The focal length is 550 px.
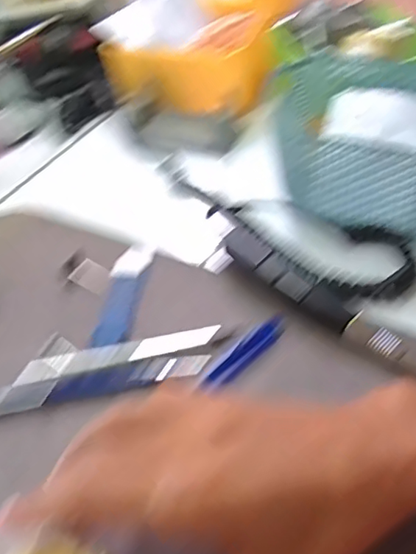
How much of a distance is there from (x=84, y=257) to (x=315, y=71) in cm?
23.7

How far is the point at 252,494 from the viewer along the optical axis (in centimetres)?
20.9

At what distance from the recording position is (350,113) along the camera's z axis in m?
0.425

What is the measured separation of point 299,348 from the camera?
332 mm

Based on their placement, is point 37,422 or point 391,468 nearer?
point 391,468

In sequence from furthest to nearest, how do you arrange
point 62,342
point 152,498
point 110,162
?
point 110,162
point 62,342
point 152,498

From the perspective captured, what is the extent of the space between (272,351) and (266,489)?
0.130 m

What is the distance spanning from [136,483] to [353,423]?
0.304ft

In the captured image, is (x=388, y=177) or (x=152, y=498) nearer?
(x=152, y=498)

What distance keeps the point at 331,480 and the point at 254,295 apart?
16.3cm

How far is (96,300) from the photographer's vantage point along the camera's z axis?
38.5 cm

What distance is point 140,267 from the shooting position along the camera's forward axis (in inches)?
15.87

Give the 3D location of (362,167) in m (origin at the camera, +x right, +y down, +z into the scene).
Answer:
(0.105, -0.074, 0.362)

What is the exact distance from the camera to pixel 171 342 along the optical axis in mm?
345

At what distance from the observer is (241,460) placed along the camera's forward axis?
0.215 metres

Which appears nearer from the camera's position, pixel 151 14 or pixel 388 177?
pixel 388 177

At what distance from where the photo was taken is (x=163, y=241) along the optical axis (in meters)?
0.435

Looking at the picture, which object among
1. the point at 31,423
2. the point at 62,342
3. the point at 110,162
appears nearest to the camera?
the point at 31,423

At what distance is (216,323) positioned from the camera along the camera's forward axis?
0.349 meters

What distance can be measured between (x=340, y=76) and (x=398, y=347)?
0.231 metres

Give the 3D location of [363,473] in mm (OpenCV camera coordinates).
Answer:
(63, 79, 216)

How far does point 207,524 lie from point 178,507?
0.041ft

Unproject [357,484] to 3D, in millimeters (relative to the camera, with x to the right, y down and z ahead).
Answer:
(60, 83, 214)
